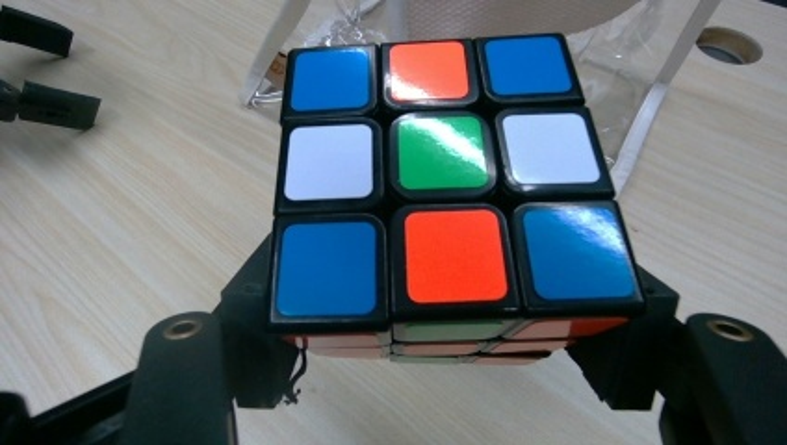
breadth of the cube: 1.9 cm
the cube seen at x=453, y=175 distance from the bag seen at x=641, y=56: 33.2 cm
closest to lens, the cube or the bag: the cube
